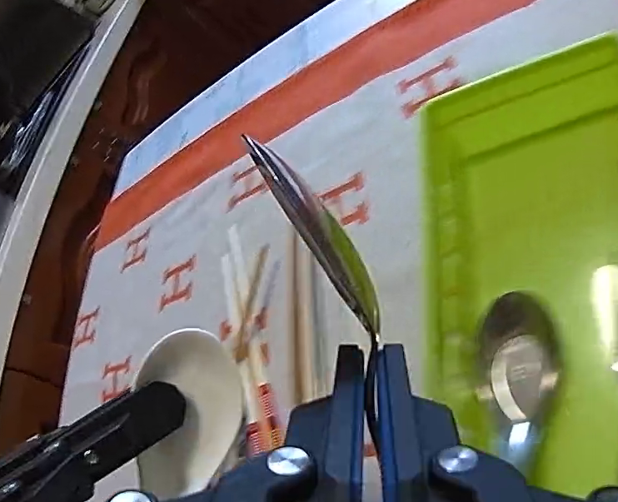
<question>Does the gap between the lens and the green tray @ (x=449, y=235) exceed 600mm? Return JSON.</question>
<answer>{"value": false}</answer>
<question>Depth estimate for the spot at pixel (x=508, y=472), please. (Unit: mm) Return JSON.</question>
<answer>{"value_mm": 75}</answer>
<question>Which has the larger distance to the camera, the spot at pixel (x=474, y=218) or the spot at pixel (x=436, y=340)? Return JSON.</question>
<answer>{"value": "spot at pixel (x=474, y=218)"}</answer>
